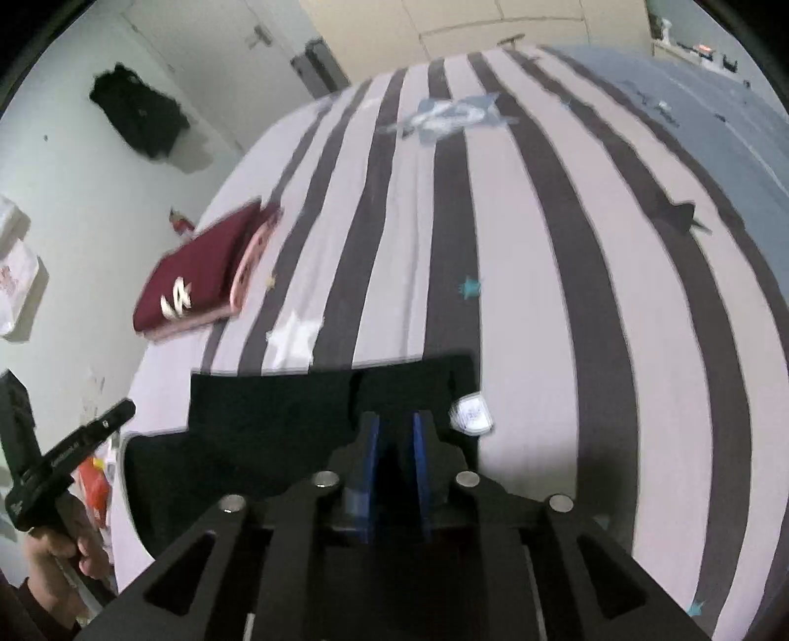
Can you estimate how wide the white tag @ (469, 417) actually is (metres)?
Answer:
About 0.026 m, judging by the image.
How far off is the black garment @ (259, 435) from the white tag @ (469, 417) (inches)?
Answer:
It comes to 7.0 in.
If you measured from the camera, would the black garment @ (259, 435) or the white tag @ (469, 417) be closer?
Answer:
The white tag, by the look of it.
